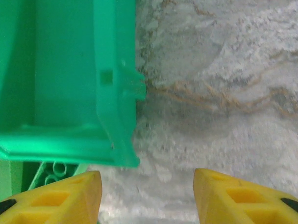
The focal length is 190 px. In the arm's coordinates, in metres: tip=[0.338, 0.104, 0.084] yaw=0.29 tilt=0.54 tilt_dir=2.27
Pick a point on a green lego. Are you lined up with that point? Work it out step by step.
Green lego: pixel (54, 172)
Spot straight below the gripper: (166, 152)
Offset right in the picture ≈ -0.090 m
Offset up in the picture ≈ -0.015 m
Picture right, in the arm's axes = (cos(yaw), sin(yaw)) = (cos(0.29), sin(0.29)) = (0.958, 0.286)
Picture up, in the arm's axes = (-sin(yaw), cos(yaw)) = (-0.286, 0.958)
Move = offset right × picture right + offset up × picture up = -0.090 × (0.958, 0.286) + (-0.015) × (-0.286, 0.958) = (-0.082, -0.040) m
Target = tip + move = (0.338, 0.104) + (-0.082, -0.040) = (0.256, 0.064) m
Distance to move = √((-0.082)² + (-0.040)²) = 0.091 m
Lined up (within 0.02 m)? 0.091 ≥ 0.02, so no
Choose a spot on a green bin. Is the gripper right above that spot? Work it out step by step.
Green bin: pixel (61, 62)
Spot straight below the gripper: (166, 152)
Offset right in the picture ≈ -0.092 m
Offset up in the picture ≈ 0.081 m
Picture right, in the arm's axes = (cos(yaw), sin(yaw)) = (cos(0.29), sin(0.29)) = (0.958, 0.286)
Picture up, in the arm's axes = (-sin(yaw), cos(yaw)) = (-0.286, 0.958)
Move = offset right × picture right + offset up × picture up = -0.092 × (0.958, 0.286) + 0.081 × (-0.286, 0.958) = (-0.111, 0.051) m
Target = tip + move = (0.338, 0.104) + (-0.111, 0.051) = (0.227, 0.155) m
Distance to move = √((-0.111)² + 0.051²) = 0.122 m
Lined up (within 0.02 m)? 0.122 ≥ 0.02, so no
